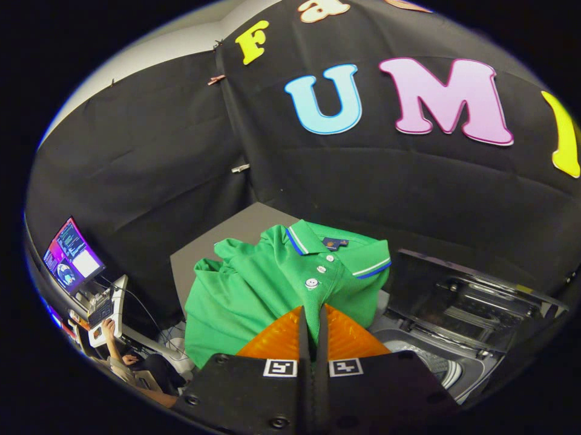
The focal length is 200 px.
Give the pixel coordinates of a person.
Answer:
(123, 362)

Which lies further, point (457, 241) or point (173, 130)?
point (173, 130)

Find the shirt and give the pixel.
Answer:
(263, 284)

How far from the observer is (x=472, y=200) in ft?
1.404

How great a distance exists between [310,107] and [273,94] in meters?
0.234

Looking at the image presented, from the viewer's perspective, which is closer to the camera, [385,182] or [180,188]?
[385,182]

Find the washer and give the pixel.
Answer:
[450, 338]

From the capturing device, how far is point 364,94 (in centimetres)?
49.8

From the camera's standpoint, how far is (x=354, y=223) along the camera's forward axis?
921 millimetres

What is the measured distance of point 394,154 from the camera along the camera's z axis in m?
0.569

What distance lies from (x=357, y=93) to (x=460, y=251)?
2.516 ft

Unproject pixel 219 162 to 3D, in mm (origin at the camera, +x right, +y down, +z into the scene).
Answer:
(-449, -393, 1139)

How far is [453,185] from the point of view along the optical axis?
18.23 inches

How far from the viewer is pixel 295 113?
2.471 ft

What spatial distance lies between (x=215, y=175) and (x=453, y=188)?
3.996 feet

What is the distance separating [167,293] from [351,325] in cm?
155.7

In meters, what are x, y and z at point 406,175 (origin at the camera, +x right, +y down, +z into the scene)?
(0.390, -0.172, 0.582)

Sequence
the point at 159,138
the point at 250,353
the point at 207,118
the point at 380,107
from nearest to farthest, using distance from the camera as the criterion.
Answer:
the point at 250,353 → the point at 380,107 → the point at 159,138 → the point at 207,118

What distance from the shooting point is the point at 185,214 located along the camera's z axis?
1.133 metres

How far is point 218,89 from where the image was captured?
0.933 metres
